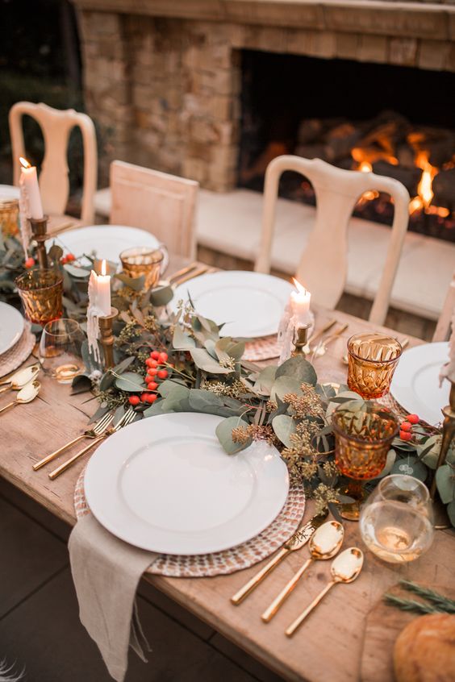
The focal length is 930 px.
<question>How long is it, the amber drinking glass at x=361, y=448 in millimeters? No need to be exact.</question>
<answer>151</answer>
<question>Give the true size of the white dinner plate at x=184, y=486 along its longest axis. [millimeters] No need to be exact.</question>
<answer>262</answer>
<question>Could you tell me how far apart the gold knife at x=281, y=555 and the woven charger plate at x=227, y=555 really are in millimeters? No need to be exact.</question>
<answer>66</answer>
